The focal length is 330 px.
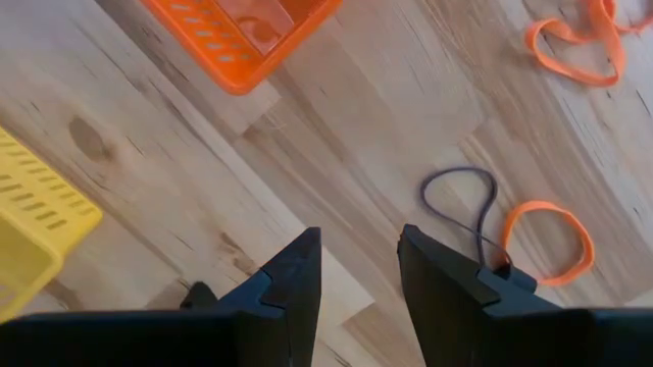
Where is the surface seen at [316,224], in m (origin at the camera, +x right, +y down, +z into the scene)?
(-0.011, 0.026, 0.216)

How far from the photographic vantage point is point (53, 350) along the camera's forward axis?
34 millimetres

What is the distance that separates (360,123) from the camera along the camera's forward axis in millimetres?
197

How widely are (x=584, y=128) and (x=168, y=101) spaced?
246mm

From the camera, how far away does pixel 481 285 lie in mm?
66

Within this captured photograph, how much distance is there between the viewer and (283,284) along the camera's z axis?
6.5 cm

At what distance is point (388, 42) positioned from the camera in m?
0.18

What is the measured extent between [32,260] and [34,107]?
0.298 ft

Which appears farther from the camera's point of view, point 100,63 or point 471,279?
point 100,63

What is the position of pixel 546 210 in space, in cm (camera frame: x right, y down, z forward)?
(13.6, 1.7, 21.0)

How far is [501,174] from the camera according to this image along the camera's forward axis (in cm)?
20.4

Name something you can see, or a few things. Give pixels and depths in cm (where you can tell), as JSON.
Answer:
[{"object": "orange band", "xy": [549, 243]}, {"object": "thin dark band", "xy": [464, 209]}, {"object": "orange basket", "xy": [241, 41], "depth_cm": 17.8}, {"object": "yellow basket", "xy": [36, 219], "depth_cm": 16.7}]

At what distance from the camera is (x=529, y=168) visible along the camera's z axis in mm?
203

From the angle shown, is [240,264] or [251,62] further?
[240,264]

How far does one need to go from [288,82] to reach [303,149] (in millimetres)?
40

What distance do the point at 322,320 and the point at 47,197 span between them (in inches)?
7.30

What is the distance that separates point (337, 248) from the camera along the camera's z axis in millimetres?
220

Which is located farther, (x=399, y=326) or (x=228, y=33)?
(x=399, y=326)
